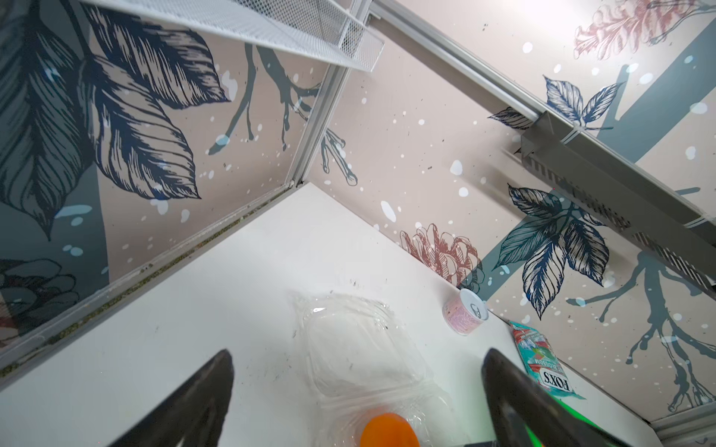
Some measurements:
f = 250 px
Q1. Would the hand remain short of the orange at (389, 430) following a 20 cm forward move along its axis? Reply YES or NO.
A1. NO

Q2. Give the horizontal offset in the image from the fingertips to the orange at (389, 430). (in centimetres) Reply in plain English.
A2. Around 3.9 cm right.

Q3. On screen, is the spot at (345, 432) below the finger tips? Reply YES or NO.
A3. YES.

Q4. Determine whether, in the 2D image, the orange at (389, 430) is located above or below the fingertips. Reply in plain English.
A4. The orange at (389, 430) appears below the fingertips in the 2D image.

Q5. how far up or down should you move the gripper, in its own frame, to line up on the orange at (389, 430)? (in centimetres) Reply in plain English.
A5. It's 25.9 cm down.

